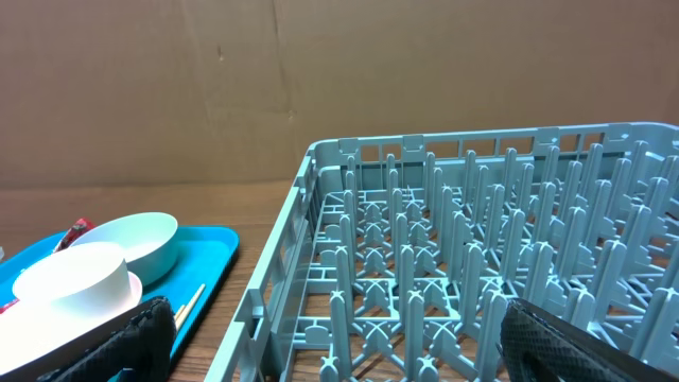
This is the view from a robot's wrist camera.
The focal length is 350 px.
Of the point at x=492, y=333 and the point at x=397, y=278, the camera is closer to the point at x=492, y=333.
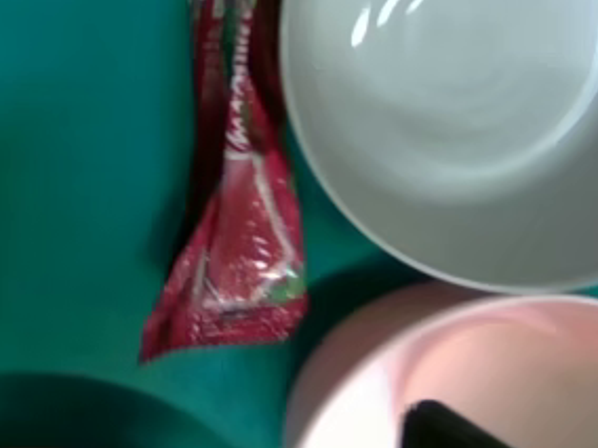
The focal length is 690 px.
Of the point at x=49, y=394 and the point at x=205, y=91, the camera is closer to the point at x=205, y=91.
